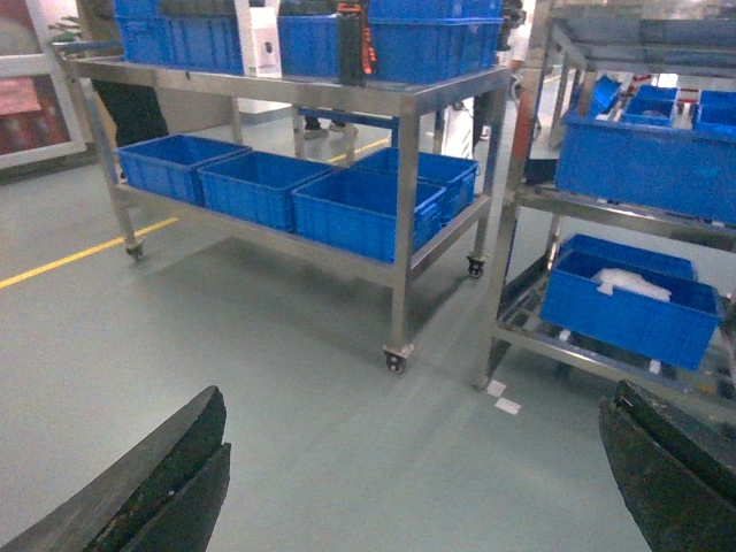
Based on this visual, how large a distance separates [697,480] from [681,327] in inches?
52.72

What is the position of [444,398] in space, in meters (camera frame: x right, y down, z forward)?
(0.205, 0.355, 1.492)

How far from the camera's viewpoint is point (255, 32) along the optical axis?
55.21 inches

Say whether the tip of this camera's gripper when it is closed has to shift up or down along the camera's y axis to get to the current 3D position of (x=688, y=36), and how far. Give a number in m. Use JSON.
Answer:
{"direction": "up", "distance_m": 0.558}

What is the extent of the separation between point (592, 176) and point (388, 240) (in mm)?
583

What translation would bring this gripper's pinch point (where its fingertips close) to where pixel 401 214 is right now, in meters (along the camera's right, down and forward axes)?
(0.051, -0.225, 1.190)

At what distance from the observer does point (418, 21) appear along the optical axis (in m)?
1.291

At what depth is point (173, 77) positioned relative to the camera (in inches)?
61.79

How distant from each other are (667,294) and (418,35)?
0.999m

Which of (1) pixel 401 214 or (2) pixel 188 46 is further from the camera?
(2) pixel 188 46

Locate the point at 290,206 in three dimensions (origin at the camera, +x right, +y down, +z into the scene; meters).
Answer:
(-0.306, -0.277, 1.591)

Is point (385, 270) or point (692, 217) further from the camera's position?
point (385, 270)

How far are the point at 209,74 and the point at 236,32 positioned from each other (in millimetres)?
157

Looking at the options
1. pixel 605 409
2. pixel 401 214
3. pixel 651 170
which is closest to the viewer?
pixel 605 409

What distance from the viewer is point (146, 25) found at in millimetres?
1707

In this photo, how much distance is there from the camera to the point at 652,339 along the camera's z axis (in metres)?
1.248

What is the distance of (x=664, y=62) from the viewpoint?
4.185 feet

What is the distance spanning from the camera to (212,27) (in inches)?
60.00

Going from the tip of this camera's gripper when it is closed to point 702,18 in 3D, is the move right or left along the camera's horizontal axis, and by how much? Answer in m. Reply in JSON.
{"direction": "right", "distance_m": 0.577}

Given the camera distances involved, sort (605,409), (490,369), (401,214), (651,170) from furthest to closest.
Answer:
(490,369)
(401,214)
(651,170)
(605,409)

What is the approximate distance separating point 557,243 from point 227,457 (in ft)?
6.427

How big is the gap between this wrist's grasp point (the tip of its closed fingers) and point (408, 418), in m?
1.370

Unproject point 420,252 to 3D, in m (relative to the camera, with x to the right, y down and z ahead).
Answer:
(0.128, -0.112, 1.495)

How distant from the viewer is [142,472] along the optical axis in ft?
0.238

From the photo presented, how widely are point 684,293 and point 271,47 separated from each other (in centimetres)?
148.3

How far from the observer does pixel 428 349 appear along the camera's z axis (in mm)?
1701

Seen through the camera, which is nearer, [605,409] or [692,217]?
[605,409]
